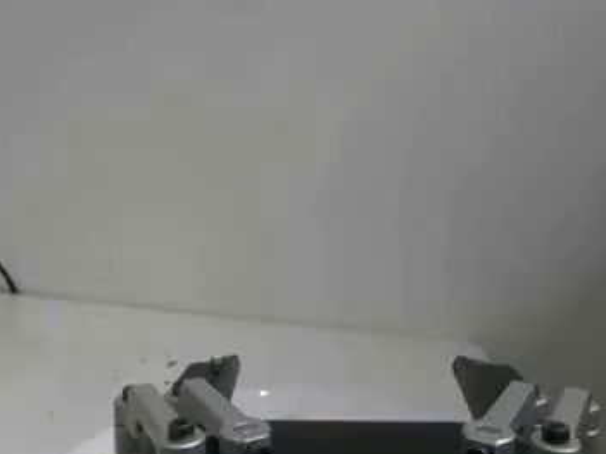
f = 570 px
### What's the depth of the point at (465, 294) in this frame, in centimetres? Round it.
Somewhere near 68 cm.

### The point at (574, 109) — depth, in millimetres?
I'd say 630 mm.

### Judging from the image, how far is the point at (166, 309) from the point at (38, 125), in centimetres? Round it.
roughly 28 cm

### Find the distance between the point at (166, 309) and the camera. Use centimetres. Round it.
73 cm.

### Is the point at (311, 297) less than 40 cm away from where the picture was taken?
No.

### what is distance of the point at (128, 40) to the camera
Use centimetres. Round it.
Somewhere near 69 cm.

